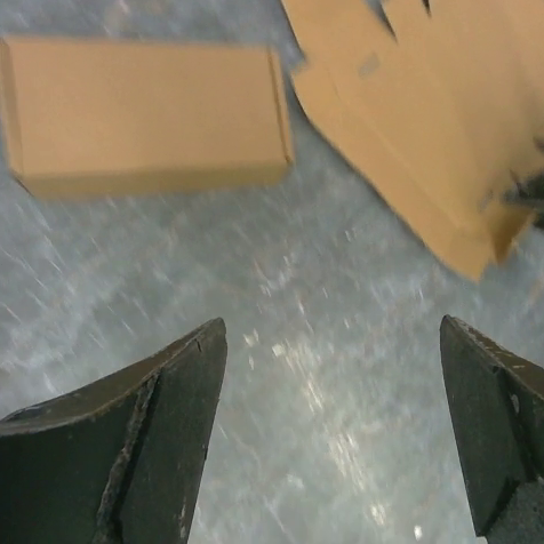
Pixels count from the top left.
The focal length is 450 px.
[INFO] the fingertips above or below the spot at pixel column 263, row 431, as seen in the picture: above
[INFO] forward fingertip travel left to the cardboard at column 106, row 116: 0.19 m
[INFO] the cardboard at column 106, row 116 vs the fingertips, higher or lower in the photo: higher
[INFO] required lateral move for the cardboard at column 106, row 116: left
